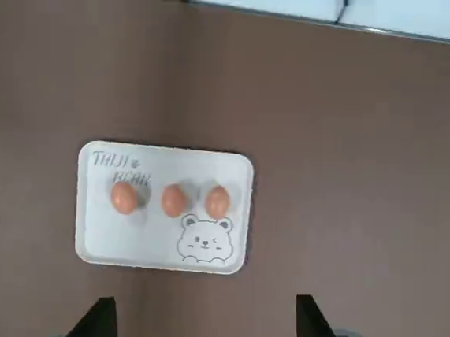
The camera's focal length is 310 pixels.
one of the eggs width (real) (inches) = 1.8
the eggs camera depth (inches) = 20.6
